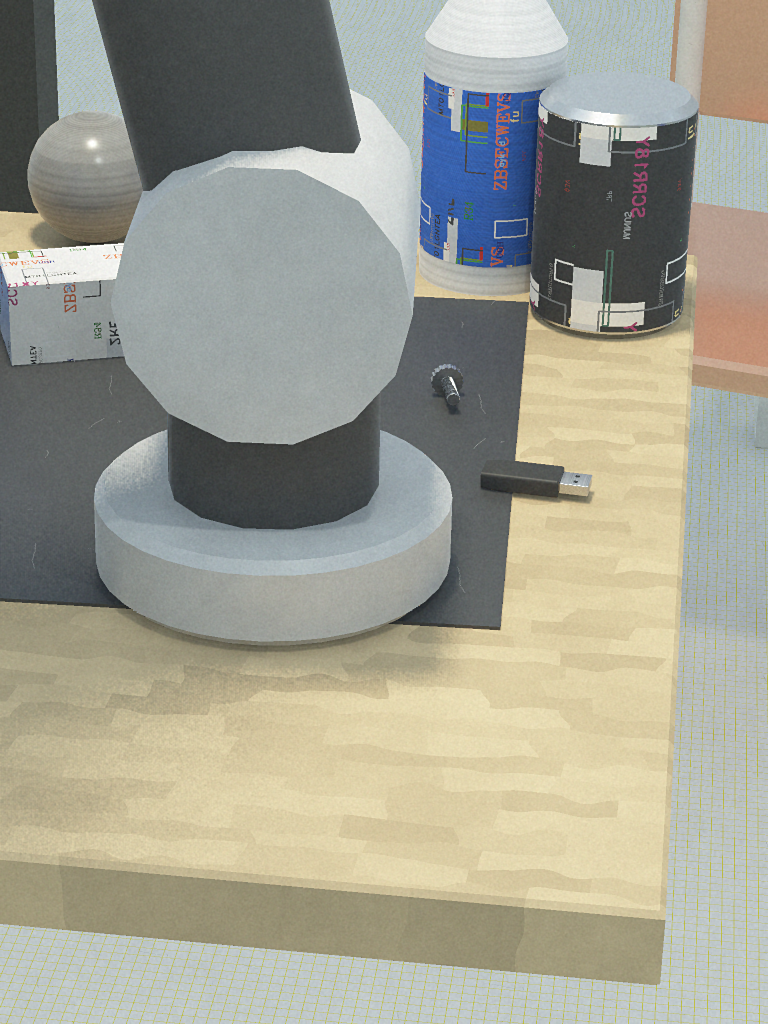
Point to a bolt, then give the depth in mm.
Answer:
(447, 382), 1118 mm

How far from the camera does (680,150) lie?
1163 mm

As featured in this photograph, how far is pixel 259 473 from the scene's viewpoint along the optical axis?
0.922 m

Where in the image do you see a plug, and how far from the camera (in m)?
[533, 479], 1.038 m

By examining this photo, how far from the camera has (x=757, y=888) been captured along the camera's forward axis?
237.0cm

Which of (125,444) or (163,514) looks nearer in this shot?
(163,514)

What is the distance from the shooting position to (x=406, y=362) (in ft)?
3.815

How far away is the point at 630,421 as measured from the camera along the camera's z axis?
111.3cm

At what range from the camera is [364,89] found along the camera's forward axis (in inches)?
180.70

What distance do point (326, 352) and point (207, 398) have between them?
46 mm

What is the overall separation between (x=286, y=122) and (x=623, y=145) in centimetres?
31.7

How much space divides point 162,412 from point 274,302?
0.798 feet

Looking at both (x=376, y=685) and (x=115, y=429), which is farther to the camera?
(x=115, y=429)

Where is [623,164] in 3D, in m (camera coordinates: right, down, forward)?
(0.109, -0.158, 1.153)

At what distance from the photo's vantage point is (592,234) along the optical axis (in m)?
1.171

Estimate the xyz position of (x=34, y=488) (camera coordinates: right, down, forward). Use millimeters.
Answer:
(-143, -10, 1038)

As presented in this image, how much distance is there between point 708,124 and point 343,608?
364.3 centimetres

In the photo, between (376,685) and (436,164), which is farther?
(436,164)

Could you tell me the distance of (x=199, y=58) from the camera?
85.3cm
